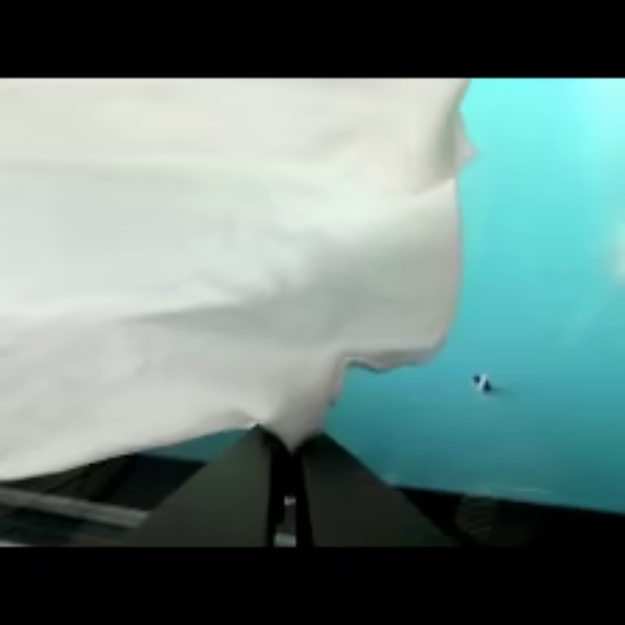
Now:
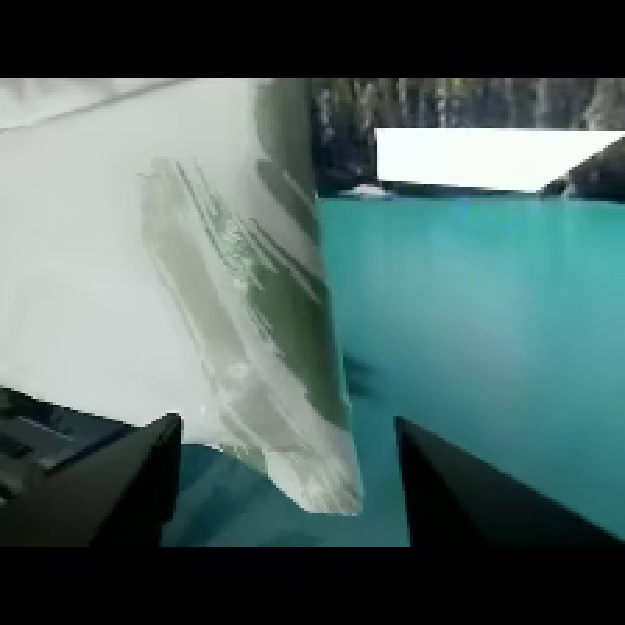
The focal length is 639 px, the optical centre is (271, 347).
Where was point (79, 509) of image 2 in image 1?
on the gripper
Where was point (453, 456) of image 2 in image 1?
on the gripper
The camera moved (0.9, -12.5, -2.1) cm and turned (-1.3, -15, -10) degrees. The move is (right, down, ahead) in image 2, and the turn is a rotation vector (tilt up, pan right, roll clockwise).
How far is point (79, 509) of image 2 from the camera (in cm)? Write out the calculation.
Match in image 1: it moves with the camera, so can't triangulate
Depth ≈ 13.7 cm
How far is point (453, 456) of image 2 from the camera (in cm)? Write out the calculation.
Match in image 1: it moves with the camera, so can't triangulate
Depth ≈ 17.1 cm
